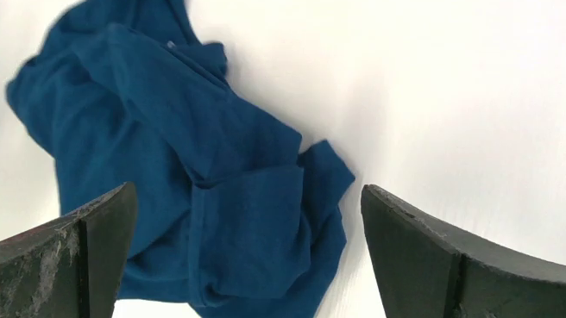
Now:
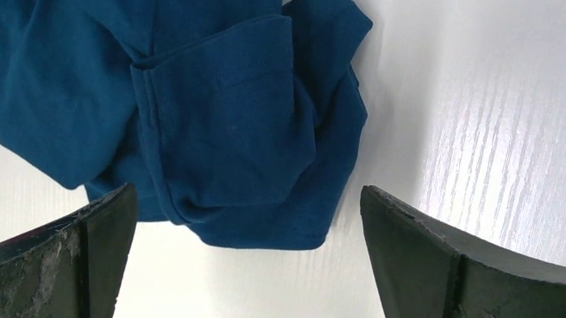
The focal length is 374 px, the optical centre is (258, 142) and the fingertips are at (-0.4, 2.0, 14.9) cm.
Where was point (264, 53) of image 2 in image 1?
[283, 190]
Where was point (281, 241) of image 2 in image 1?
out of view
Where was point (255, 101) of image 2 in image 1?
[273, 221]
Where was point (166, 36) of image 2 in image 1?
[220, 168]
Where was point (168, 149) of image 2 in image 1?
[205, 246]
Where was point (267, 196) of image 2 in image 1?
[270, 292]
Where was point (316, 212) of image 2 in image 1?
[302, 309]
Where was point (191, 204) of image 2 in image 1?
[211, 290]
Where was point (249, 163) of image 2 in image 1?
[261, 265]
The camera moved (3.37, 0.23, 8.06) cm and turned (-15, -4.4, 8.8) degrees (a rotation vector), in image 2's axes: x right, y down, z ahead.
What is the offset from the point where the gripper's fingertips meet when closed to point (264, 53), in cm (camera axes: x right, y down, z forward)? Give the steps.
Match in image 1: (283, 190)
Lens distortion: small
Without the rotation = (283, 190) rotated by (15, 4.4, -8.8) degrees = (312, 85)
Shift in x = 312 − 264 = 48 px
Pixels from centre = 312 − 258 = 54 px
Depth = (focal length × move right − pixels from centre × move ahead) ÷ shift = (374 × 3.37 − 54 × 8.06) ÷ 48 = (1260.38 − 435.24) ÷ 48 = 825.14 ÷ 48 = 17.2 cm
Right of the camera = (x − centre x) × depth ÷ focal length = (264 − 258) × 17.2 ÷ 374 = 0.3 cm
Down from the camera = (y − centre y) × depth ÷ focal length = (53 − 142) × 17.2 ÷ 374 = -4.1 cm
Offset = (right, down, depth) − fingertips = (0.3, -4.1, 17.2) − (-0.4, 2.0, 14.9) = (0.7, -6.1, 2.3) cm
Would closing now pinch that exact spot? no
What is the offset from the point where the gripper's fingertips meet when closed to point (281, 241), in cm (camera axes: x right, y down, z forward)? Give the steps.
Match in image 1: out of view, so can't triangulate
Depth ≈ 20.9 cm
Right of the camera = (x − centre x) × depth ÷ focal length = (281 − 258) × 20.9 ÷ 374 = 1.3 cm
Down from the camera = (y − centre y) × depth ÷ focal length = (241 − 142) × 20.9 ÷ 374 = 5.5 cm
Offset = (right, down, depth) − fingertips = (1.3, 5.5, 20.9) − (-0.4, 2.0, 14.9) = (1.7, 3.5, 6.0) cm
Would closing now pinch that exact spot? no
